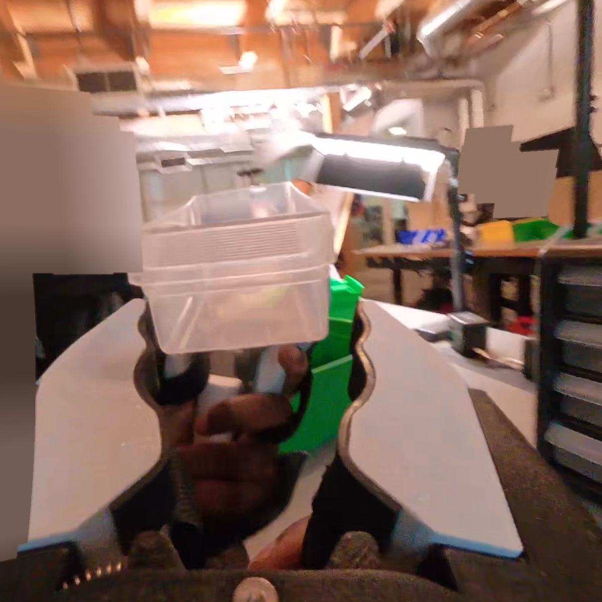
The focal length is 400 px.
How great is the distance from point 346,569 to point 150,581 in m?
0.03

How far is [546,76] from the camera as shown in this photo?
510.4 centimetres

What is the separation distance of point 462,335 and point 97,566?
0.73m

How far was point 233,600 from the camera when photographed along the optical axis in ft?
0.15

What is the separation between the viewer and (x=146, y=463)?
67 millimetres

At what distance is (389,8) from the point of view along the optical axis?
4441 mm

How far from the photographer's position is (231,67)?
5015 mm

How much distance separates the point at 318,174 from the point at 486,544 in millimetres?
931

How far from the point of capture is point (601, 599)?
57 mm

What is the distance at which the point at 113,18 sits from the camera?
13.877ft

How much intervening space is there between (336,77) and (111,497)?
5818 millimetres

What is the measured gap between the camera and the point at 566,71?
16.088 ft

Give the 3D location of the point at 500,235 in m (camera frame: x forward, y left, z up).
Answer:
(2.589, -1.163, 0.370)

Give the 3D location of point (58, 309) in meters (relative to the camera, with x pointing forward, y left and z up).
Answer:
(0.892, 0.583, -0.023)

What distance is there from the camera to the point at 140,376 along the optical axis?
92 millimetres

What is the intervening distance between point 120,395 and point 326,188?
51.91 inches

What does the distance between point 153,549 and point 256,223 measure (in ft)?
0.26

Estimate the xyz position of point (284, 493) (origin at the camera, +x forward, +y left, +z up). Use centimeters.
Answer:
(21.8, 1.1, -10.9)
